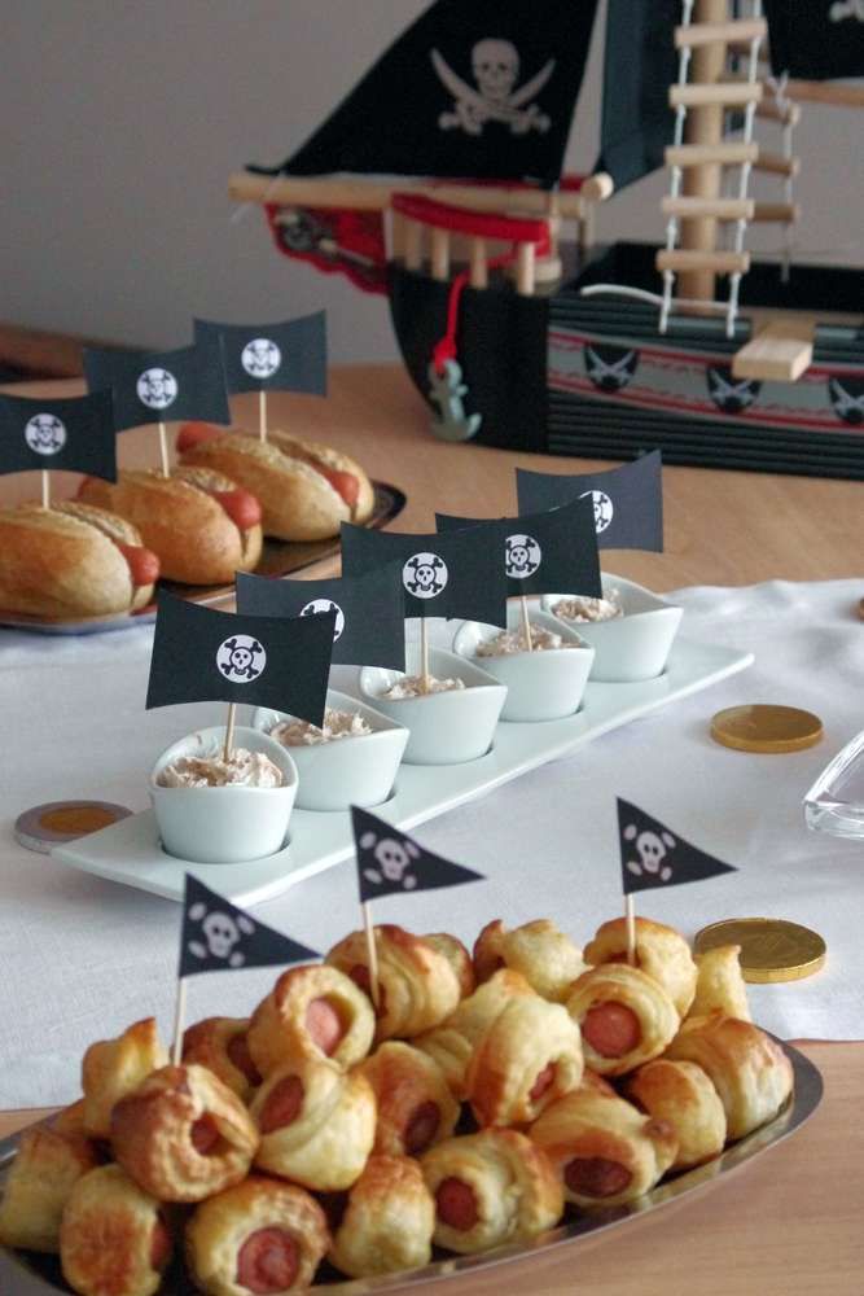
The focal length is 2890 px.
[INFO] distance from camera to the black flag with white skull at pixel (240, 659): 100 centimeters
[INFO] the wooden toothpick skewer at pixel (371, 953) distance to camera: 80 centimeters
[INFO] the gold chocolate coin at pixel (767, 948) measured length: 4 centimeters
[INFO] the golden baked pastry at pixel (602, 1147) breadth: 4 centimeters
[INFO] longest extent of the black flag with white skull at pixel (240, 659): 6 centimeters
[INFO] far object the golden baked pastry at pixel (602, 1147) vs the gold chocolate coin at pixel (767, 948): the gold chocolate coin
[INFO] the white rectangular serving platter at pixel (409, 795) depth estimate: 104 centimeters
